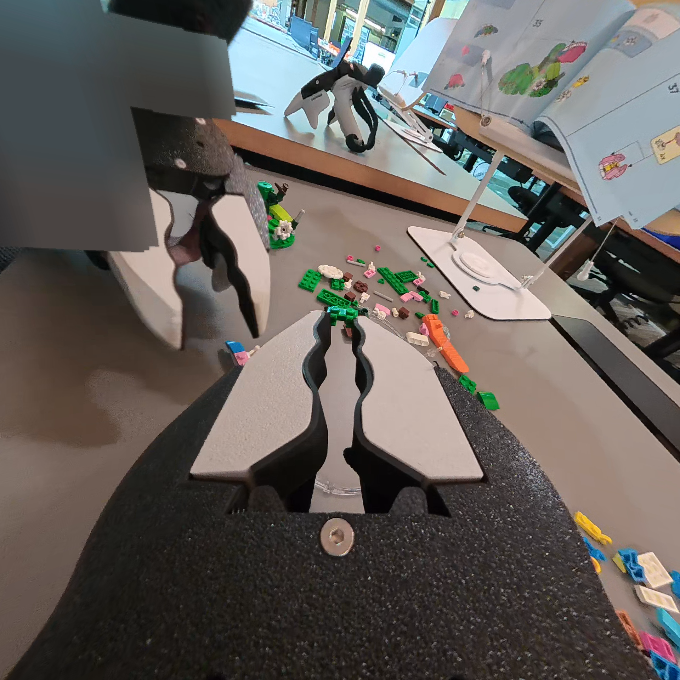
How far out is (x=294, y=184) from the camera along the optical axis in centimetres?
46.0

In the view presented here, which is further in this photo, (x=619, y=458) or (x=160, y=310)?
(x=619, y=458)

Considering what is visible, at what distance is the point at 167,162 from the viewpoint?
0.159 metres

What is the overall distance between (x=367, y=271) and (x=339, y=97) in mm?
390

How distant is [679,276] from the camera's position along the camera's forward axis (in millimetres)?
1198

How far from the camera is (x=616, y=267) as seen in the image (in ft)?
6.716

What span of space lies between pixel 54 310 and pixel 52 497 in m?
0.122

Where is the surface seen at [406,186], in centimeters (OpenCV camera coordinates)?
(12.2, -28.2, 52.6)

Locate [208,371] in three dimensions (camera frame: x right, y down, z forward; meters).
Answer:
(-0.089, 0.021, 0.192)

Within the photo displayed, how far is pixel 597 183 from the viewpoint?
0.284 m

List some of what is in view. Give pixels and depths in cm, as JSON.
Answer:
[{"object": "small green brick assembly", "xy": [342, 314], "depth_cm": 14.2}, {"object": "orange brick separator", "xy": [445, 346], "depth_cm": 28.4}, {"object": "open instruction booklet", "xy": [551, 73], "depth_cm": 32.2}, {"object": "white stand", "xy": [489, 294], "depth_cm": 40.7}, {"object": "partly built green plant model", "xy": [279, 228], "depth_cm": 30.0}]

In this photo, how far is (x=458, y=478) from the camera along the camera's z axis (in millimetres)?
63

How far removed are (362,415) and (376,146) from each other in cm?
72.4

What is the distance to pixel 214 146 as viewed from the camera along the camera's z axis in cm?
18.1

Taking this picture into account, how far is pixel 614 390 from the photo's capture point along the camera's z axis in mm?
357

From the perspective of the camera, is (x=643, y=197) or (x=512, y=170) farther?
(x=512, y=170)

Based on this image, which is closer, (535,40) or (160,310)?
(160,310)

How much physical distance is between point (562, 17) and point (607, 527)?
51.0 centimetres
